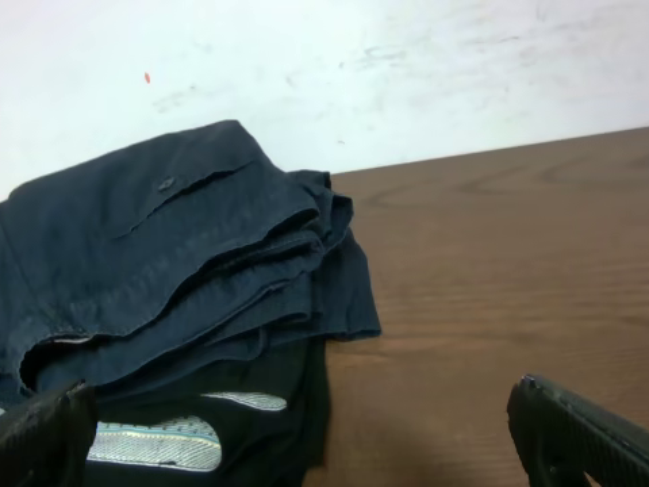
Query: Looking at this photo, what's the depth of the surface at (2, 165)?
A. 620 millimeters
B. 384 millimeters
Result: A
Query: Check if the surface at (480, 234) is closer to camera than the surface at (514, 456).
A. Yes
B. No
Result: B
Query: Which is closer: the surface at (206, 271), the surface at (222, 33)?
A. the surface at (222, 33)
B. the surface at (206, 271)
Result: B
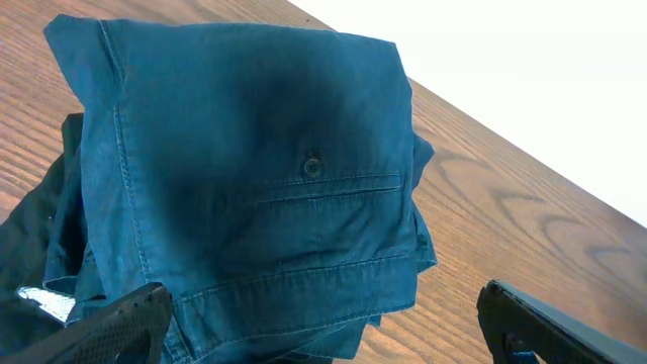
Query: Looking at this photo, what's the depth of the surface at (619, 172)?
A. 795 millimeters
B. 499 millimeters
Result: B
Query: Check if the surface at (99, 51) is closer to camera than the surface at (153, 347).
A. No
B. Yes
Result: A
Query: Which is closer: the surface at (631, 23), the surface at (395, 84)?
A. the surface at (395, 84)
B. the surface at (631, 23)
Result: A
